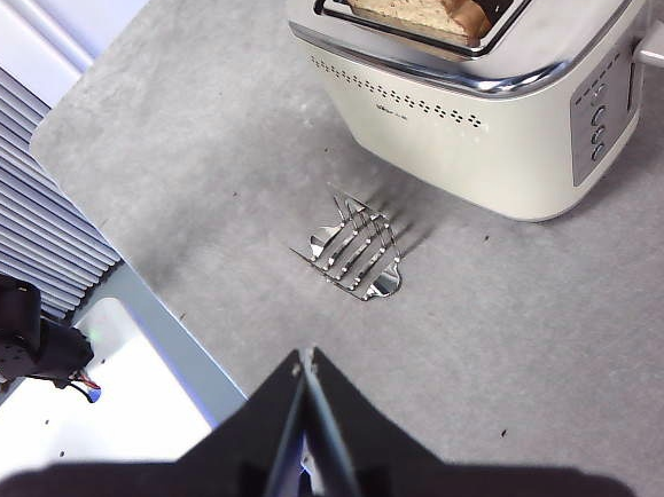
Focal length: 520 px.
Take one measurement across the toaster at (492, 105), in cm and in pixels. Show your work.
Physical size ≈ 23.9 cm
Edges: (335, 105), (640, 105)
Size in the image = 640 - 335 = 305 px
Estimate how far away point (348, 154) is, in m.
0.562
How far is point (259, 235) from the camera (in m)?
0.569
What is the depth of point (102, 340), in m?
0.605
